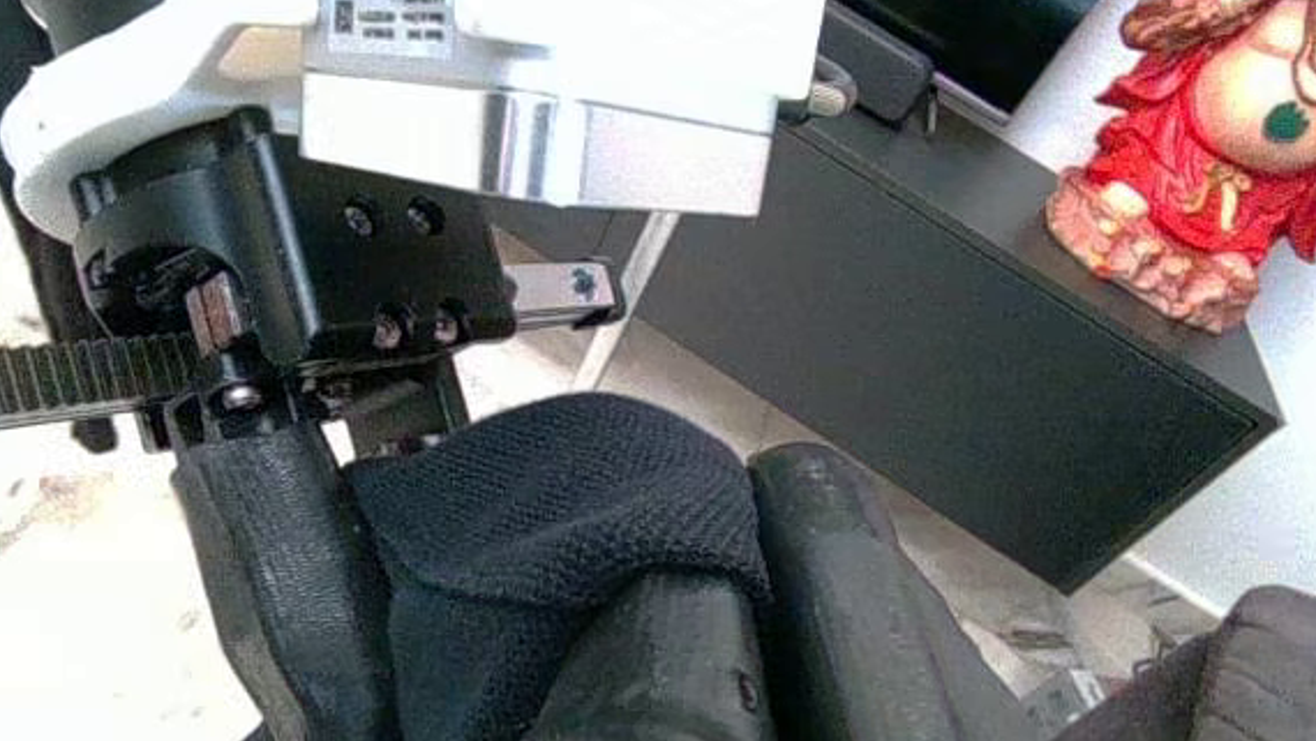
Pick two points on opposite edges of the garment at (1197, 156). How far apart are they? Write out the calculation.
Real span ≈ 25.4 cm
Endpoints: (1118, 79), (1278, 236)
Apparent span = √((1278 - 1118)² + (236 - 79)²) = 224 px
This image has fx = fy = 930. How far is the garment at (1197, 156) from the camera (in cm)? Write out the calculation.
Distance from the camera = focal length · real span / apparent span = 930 · 25.4 / 224 = 105.5 cm
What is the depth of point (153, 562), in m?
0.936
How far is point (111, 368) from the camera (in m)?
0.120
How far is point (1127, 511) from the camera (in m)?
1.047
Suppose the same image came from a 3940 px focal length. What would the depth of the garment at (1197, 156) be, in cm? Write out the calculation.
Distance from the camera = focal length · real span / apparent span = 3940 · 25.4 / 224 = 446.8 cm
